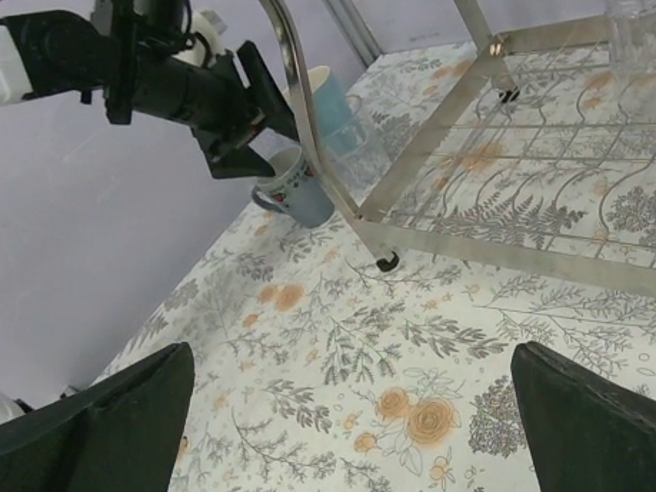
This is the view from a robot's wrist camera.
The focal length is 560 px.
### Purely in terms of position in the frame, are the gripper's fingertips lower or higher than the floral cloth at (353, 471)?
higher

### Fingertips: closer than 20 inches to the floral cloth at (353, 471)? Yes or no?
yes

